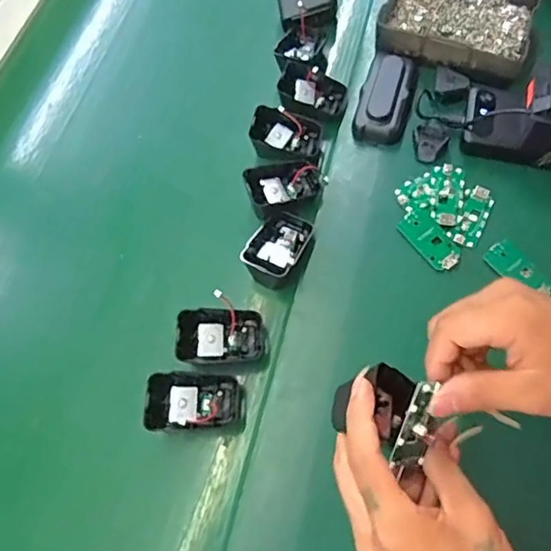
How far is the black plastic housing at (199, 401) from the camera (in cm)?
42.7
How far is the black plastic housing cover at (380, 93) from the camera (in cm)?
56.3
